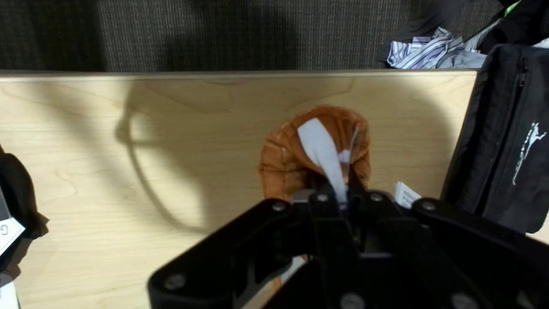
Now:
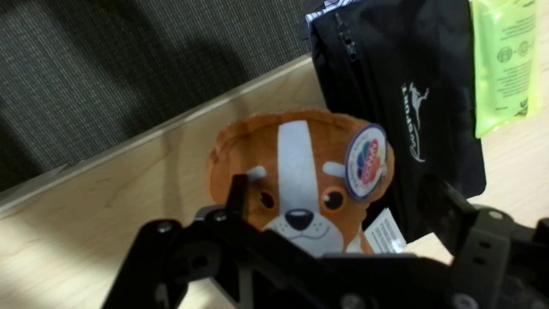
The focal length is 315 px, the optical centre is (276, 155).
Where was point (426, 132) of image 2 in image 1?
[527, 164]
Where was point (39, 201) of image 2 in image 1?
[245, 83]
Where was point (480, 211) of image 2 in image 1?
on the gripper
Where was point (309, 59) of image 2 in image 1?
[473, 72]
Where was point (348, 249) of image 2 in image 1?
hidden
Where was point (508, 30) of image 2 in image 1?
out of view
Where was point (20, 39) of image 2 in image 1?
out of view
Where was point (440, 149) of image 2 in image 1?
[528, 182]
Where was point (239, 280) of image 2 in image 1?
on the gripper
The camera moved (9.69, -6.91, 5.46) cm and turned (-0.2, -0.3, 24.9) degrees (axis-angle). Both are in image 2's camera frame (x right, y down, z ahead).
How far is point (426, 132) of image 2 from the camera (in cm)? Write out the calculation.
Match in image 1: (527, 164)
Lens distortion: small
With the camera's turn undone = (527, 164) rotated by (0.2, 0.3, -24.9) degrees = (510, 56)
Disparity in x = 510 - 426 = 84 px
Pixels from centre = 510 - 276 = 234 px
Depth = (focal length * move right - pixels from centre * move ahead) / disparity = (315 * 9.69 - 234 * 5.46) / 84 = (3052.35 - 1277.64) / 84 = 1774.71 / 84 = 21.1 cm
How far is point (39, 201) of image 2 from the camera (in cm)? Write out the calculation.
Match in image 1: (245, 83)
Lens distortion: small
With the camera's turn undone = (245, 83) rotated by (0.2, 0.3, -24.9) degrees = (219, 101)
Disparity in x = 219 - 39 = 180 px
Pixels from centre = 219 - 276 = -57 px
Depth = (focal length * move right - pixels from centre * move ahead) / disparity = (315 * 9.69 - (-57) * 5.46) / 180 = (3052.35 - (-311.22)) / 180 = 3363.57 / 180 = 18.7 cm
